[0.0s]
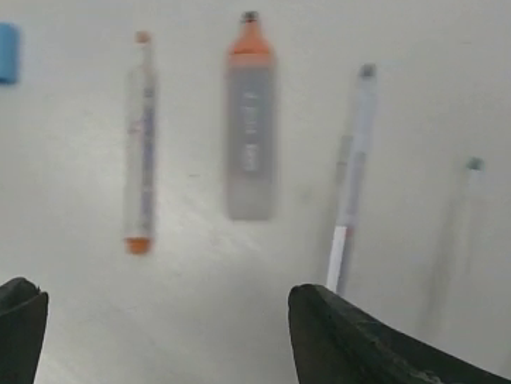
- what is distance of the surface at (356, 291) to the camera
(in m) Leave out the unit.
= 0.268
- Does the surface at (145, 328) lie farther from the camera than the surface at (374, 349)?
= Yes
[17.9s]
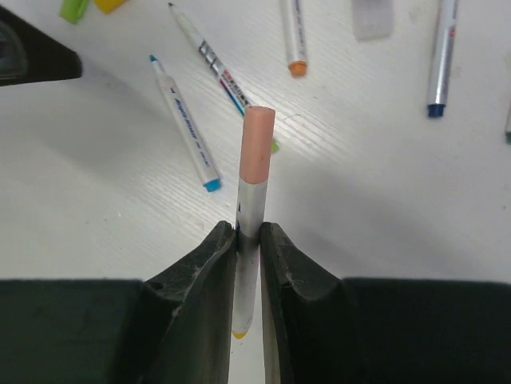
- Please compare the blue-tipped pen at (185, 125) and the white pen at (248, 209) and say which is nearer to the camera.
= white pen
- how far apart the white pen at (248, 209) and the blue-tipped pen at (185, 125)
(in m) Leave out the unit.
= 0.119
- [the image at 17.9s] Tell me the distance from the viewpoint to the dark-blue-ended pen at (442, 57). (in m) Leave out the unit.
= 0.197
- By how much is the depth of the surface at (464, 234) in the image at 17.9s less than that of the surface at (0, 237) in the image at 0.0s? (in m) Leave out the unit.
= 0.054
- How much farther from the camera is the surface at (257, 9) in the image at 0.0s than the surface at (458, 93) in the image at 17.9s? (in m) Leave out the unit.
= 0.087
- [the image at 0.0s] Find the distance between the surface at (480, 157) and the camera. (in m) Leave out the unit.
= 0.283
